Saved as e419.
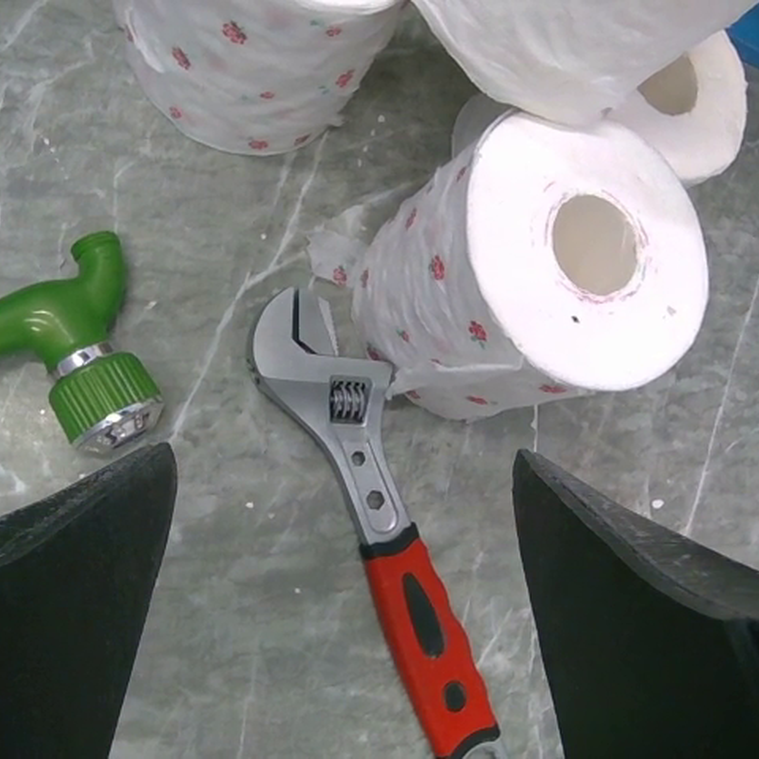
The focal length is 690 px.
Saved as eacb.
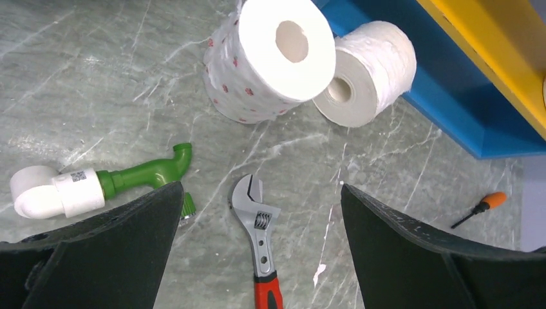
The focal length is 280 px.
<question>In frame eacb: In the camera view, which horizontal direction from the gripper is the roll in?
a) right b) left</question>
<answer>a</answer>
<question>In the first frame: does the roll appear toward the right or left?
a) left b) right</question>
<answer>b</answer>
